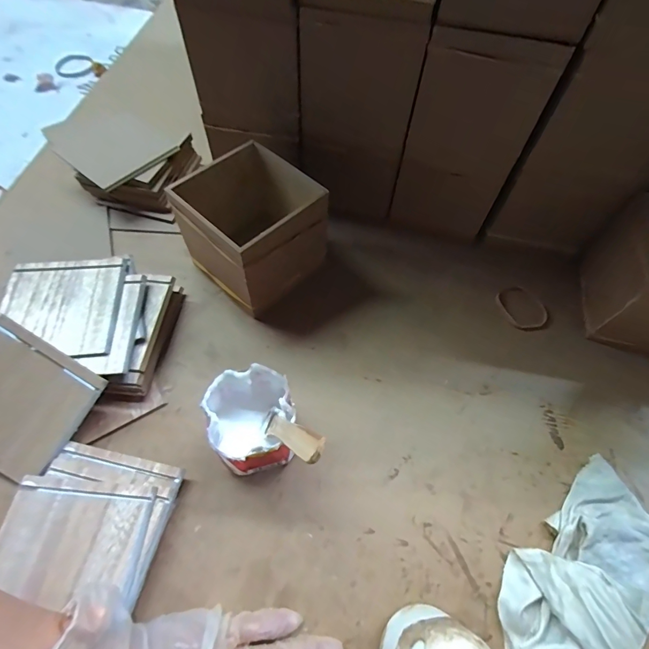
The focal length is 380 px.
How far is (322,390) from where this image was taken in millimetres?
376

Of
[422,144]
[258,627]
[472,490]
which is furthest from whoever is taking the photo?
[422,144]

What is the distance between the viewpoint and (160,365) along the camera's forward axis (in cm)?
38.1

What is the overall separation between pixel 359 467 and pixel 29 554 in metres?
0.26

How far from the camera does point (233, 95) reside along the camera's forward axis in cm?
40.9

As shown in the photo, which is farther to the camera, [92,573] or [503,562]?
[503,562]

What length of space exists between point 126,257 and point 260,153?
0.595ft

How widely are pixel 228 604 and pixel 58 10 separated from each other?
1.07 m

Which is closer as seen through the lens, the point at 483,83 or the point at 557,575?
the point at 557,575

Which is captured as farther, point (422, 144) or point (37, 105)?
point (37, 105)

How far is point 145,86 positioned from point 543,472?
0.91m

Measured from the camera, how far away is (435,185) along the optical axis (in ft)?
1.64

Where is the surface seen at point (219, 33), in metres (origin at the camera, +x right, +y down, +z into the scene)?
(-0.102, -0.282, 0.368)

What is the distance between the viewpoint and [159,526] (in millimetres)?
296

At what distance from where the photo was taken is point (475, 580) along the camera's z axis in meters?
0.30

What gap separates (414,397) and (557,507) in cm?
14.8

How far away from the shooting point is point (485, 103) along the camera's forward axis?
44.4cm

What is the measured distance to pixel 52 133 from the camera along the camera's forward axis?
1.812 feet

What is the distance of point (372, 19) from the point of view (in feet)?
1.20

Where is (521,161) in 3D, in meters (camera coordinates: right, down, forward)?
(0.196, -0.162, 0.378)

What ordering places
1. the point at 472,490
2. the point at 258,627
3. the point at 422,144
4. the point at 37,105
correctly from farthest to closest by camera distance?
the point at 37,105, the point at 422,144, the point at 472,490, the point at 258,627

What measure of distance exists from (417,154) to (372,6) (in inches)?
6.63

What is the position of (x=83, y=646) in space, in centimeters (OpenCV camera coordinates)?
(-13.5, 18.0, 21.3)
